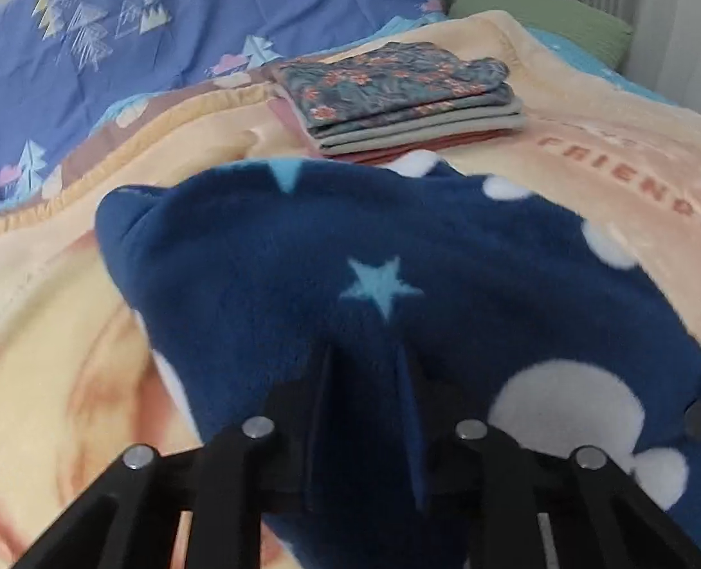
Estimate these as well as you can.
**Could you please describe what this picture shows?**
A black two-fingered gripper is positioned at a dark blue fabric with a star and white spots, with a stack of folded cloths on a peach-colored blanket behind it.

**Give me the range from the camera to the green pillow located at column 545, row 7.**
approximately 76.9 cm

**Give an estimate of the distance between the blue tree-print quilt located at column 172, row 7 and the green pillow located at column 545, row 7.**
approximately 96.1 cm

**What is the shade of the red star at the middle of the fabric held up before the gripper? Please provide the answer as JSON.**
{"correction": "The star is not red.", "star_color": "light blue"}

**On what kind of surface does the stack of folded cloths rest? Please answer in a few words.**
A soft, peach-colored blanket

